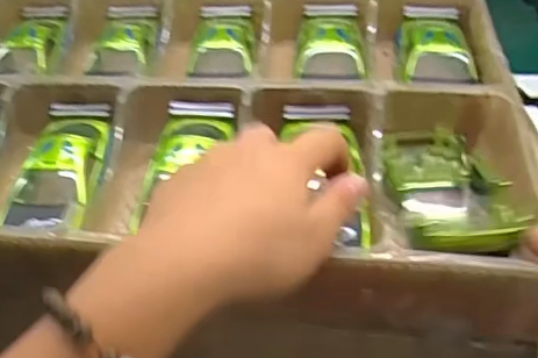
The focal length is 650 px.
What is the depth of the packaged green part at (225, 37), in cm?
51.0
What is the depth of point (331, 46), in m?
0.490
